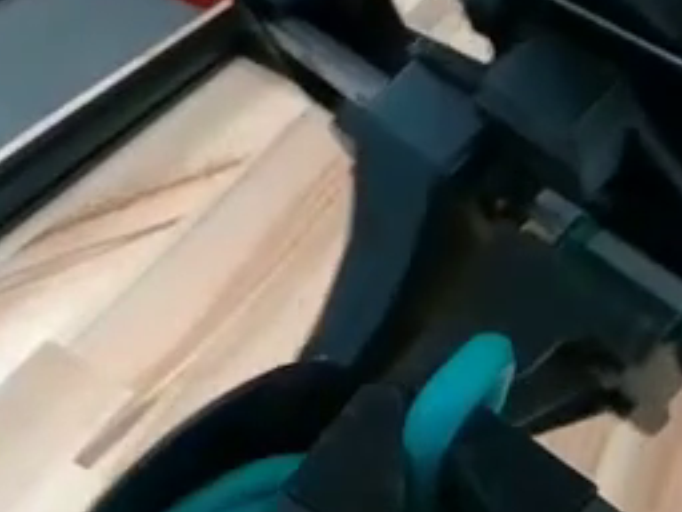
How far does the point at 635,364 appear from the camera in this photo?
0.131m

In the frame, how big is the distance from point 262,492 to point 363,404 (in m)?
0.033

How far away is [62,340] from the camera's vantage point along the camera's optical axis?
35.0 cm

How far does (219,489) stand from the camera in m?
0.120

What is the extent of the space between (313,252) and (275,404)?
0.282 meters

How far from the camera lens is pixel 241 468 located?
0.408 ft

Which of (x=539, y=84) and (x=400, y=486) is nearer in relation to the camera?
(x=400, y=486)

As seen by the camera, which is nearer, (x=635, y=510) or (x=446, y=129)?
(x=446, y=129)

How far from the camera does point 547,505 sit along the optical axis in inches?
2.78

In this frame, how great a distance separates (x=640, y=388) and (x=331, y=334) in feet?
0.172

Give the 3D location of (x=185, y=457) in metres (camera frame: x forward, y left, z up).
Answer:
(0.122, 0.022, -0.029)

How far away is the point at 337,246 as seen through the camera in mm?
422

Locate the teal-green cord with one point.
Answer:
(424, 428)

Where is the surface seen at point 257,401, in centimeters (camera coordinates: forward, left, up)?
(13.2, 1.3, -2.2)

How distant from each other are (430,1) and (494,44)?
475 millimetres

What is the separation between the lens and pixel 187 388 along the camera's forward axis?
0.346m

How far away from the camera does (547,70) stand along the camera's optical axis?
0.445 ft
